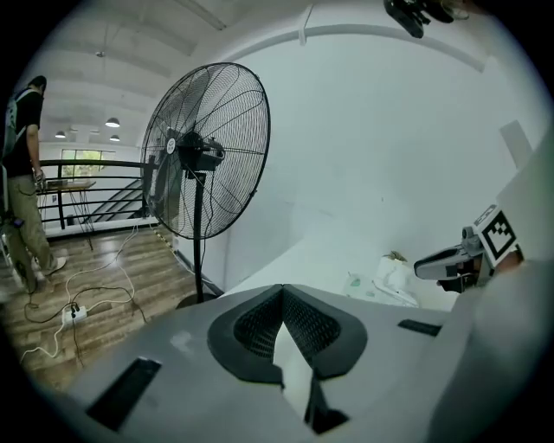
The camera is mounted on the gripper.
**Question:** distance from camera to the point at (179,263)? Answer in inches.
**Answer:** Roughly 45 in

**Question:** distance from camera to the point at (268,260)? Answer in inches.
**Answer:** Roughly 26 in

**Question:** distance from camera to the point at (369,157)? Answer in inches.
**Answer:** Roughly 16 in

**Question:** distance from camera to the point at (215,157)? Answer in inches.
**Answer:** Roughly 19 in

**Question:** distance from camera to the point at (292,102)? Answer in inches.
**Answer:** Roughly 21 in

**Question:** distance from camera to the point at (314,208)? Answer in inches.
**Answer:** Roughly 21 in

